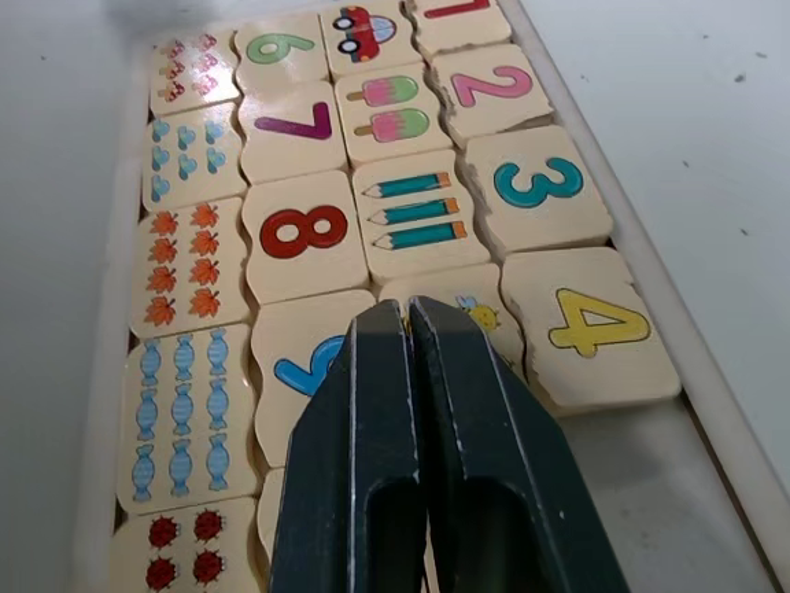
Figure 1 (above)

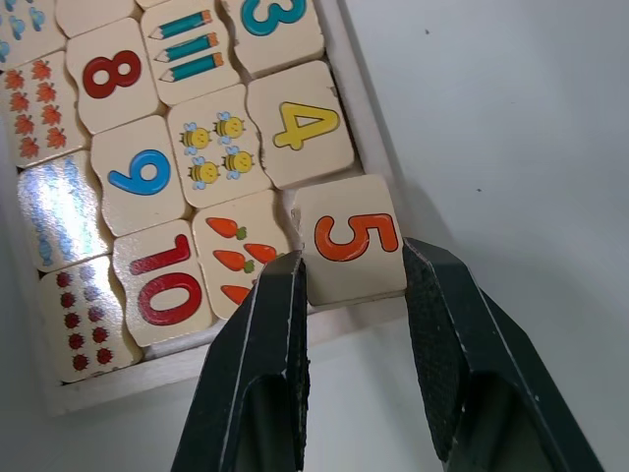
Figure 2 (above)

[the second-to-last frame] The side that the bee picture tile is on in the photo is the left.
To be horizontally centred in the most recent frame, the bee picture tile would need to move right.
